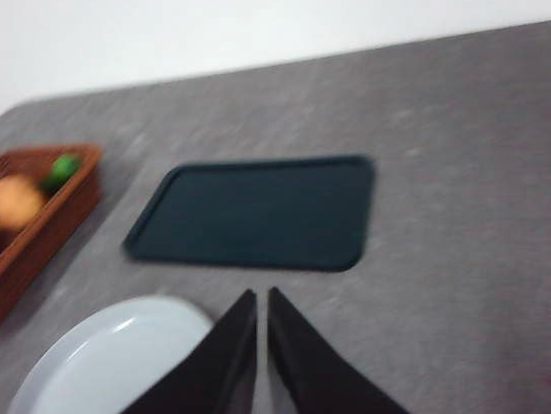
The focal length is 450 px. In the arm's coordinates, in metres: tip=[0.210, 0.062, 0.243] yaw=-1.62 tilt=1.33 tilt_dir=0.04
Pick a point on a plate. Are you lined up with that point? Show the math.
Plate: pixel (117, 352)
Where the gripper would land if lowered straight down: below the picture
Error right in the picture: about -0.201 m
Error up in the picture: about 0.163 m
Picture right, in the arm's axes = (cos(yaw), sin(yaw)) = (cos(-1.62), sin(-1.62)) = (-0.049, -0.999)
Picture up, in the arm's axes = (-sin(yaw), cos(yaw)) = (0.999, -0.049)
Move = error right * picture right + error up * picture up = -0.201 * (-0.049, -0.999) + 0.163 * (0.999, -0.049) = (0.173, 0.193) m
Target = tip + move = (0.210, 0.062) + (0.173, 0.193) = (0.383, 0.255) m
Distance to move = sqrt(0.173^2 + 0.193^2) = 0.259 m
Lined up (within 0.02 m)? 0.259 >= 0.02, so no
